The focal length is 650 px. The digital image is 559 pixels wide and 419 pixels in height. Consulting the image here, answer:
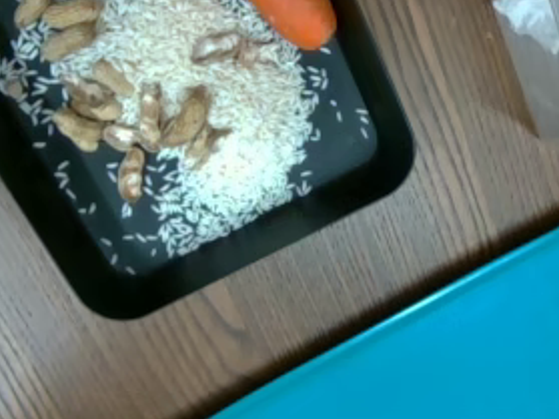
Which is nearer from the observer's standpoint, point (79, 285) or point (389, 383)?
point (79, 285)

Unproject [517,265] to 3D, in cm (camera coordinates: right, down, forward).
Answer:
(14.6, 3.4, 38.6)

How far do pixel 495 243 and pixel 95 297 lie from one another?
231 millimetres

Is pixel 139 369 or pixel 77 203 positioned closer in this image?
pixel 77 203

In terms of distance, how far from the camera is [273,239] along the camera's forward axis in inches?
14.10

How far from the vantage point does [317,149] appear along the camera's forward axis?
36.0cm

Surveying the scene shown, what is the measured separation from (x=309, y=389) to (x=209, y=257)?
10.6 cm

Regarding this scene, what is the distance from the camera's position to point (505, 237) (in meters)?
0.384

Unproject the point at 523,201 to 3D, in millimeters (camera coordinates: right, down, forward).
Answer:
(147, -5, 380)

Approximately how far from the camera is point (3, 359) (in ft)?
1.232

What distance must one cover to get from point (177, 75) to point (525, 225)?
0.219 m

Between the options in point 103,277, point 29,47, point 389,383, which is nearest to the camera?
point 29,47

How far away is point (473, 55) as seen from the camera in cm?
35.6

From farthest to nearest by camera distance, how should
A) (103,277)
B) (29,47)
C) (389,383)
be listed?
(389,383), (103,277), (29,47)

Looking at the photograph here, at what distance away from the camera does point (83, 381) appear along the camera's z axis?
1.256ft

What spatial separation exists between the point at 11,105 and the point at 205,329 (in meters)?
0.157

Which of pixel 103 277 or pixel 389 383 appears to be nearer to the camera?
pixel 103 277

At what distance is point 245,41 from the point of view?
338 mm

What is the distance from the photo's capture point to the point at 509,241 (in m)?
0.385

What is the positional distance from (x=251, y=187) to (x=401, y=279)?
0.348ft

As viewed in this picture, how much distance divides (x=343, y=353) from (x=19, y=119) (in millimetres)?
220

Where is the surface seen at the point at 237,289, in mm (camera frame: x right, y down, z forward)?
(-23, 46, 377)

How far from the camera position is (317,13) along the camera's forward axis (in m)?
0.320
